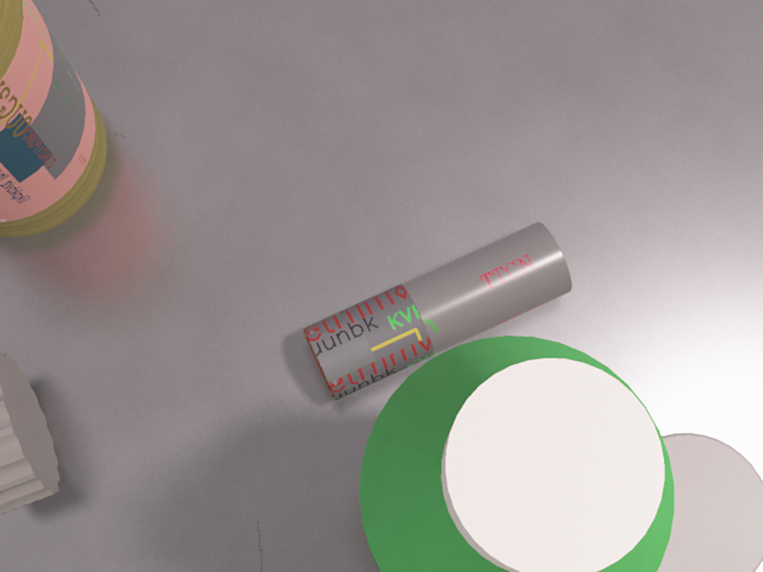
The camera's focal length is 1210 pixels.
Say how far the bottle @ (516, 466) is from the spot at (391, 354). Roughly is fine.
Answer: 0.15 m
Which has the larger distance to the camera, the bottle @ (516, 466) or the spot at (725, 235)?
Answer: the spot at (725, 235)
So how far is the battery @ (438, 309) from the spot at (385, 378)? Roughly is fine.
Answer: 0.03 m
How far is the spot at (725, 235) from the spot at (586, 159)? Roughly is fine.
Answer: 0.04 m
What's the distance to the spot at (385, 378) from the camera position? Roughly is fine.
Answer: 0.33 m
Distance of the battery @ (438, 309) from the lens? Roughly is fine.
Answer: 0.31 m
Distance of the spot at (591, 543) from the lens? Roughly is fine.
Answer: 0.16 m
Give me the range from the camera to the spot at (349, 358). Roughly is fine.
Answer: 0.31 m
